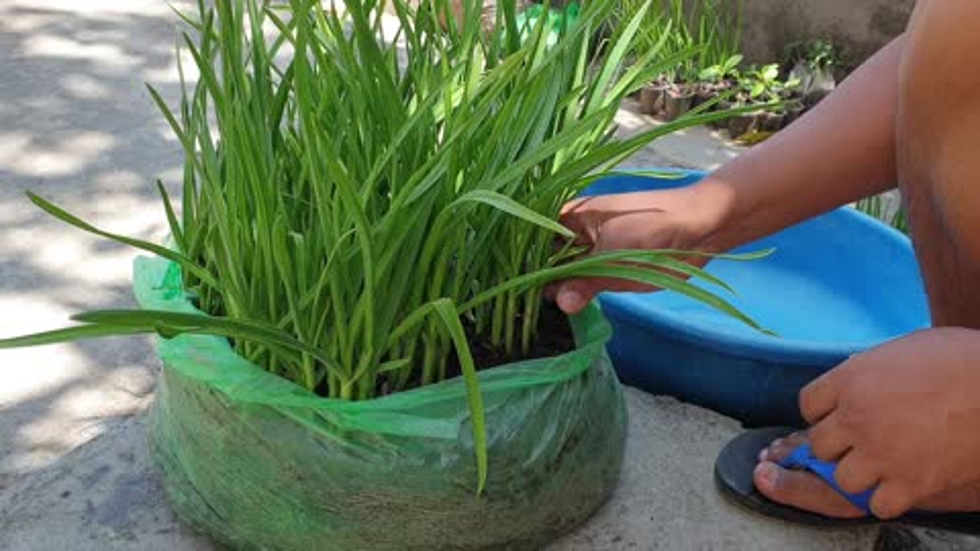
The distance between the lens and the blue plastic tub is eight feet.
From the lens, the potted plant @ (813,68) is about eleven feet away.
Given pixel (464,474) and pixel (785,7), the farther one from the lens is pixel (785,7).
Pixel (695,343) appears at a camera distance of six feet.
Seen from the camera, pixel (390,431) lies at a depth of five feet.
